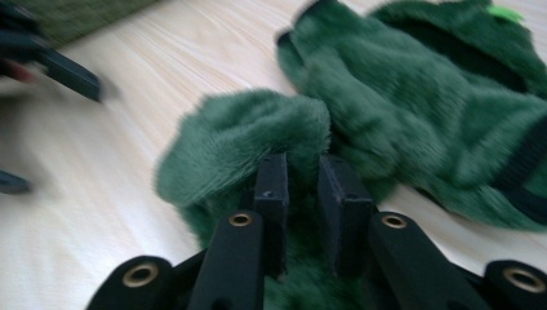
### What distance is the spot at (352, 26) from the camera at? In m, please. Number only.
0.172

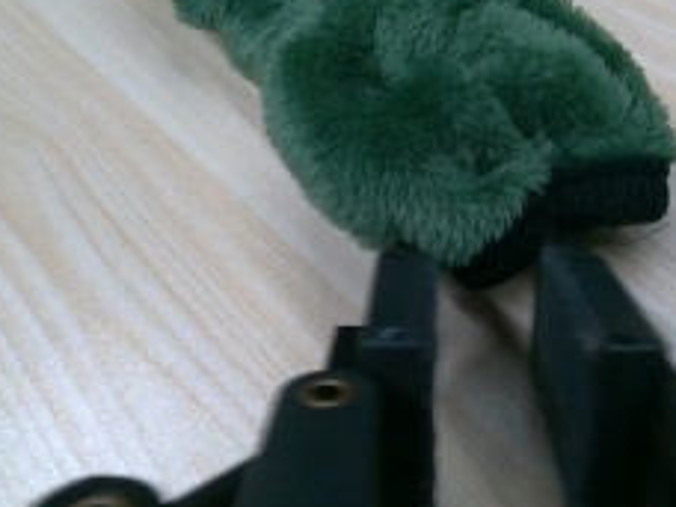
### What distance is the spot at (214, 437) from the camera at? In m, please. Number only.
0.121

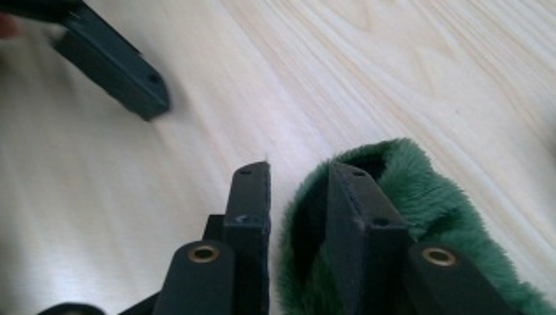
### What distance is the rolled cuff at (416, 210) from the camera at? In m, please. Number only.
0.090

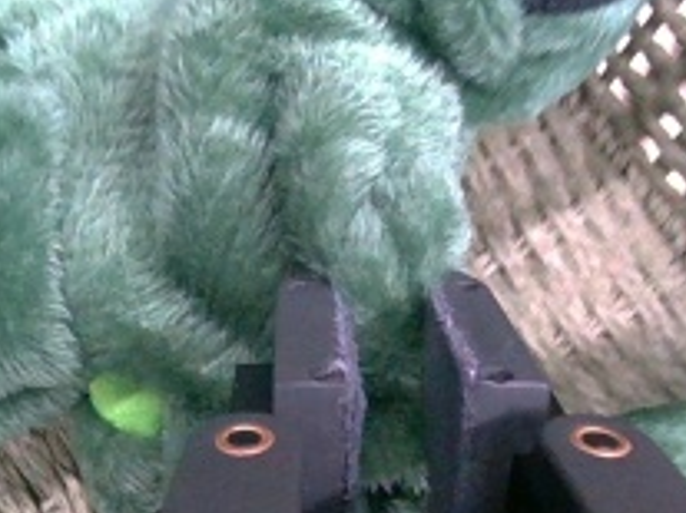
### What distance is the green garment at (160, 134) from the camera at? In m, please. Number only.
0.109

